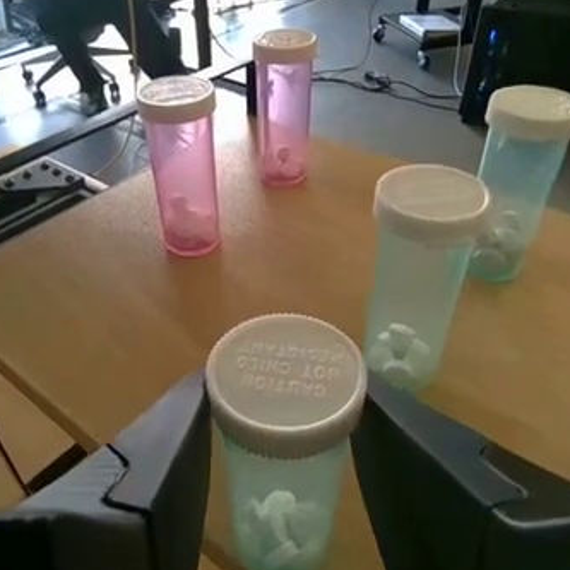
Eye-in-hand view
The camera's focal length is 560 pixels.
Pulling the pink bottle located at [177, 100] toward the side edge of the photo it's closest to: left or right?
Left.
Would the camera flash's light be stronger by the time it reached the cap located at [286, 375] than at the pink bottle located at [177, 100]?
Yes.
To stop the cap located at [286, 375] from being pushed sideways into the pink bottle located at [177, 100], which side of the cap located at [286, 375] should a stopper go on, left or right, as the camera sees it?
Left.
